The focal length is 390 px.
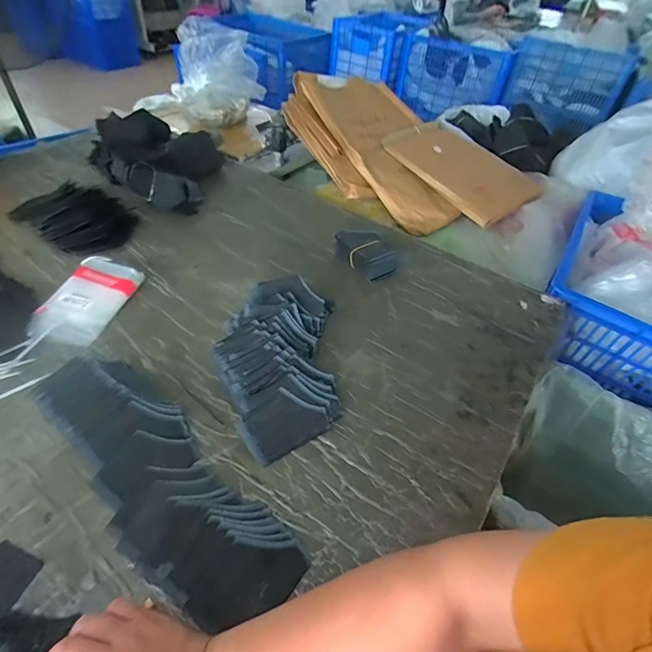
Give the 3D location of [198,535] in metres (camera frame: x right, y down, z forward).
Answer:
(-0.134, 0.220, 0.413)

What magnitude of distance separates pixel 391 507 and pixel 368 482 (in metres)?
0.038

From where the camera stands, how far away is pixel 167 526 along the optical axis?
0.419 metres

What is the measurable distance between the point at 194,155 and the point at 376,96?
0.545 m

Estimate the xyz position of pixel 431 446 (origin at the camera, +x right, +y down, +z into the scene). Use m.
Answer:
(0.136, 0.156, 0.510)

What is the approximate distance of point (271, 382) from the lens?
20.28 inches

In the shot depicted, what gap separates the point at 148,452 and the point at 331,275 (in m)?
0.425

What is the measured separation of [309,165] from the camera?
102.1 cm

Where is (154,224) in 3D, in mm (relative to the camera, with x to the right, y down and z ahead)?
(-347, -204, 795)

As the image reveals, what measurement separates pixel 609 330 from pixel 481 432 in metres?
0.378

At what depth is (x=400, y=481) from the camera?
1.556ft

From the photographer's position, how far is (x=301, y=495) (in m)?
0.458

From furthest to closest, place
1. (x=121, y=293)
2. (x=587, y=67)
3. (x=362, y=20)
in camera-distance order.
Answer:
(x=362, y=20) > (x=587, y=67) > (x=121, y=293)

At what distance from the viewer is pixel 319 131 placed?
912mm

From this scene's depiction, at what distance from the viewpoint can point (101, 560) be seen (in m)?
0.401

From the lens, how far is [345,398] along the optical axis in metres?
0.549

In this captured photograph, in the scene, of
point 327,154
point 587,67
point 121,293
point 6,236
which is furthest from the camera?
point 587,67

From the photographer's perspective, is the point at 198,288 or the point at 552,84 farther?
the point at 552,84

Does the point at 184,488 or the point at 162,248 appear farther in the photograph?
the point at 162,248

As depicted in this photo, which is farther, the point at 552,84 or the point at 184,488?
the point at 552,84

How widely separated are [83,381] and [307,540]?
0.328m

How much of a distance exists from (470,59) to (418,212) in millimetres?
1794

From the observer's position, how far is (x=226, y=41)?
3.419ft
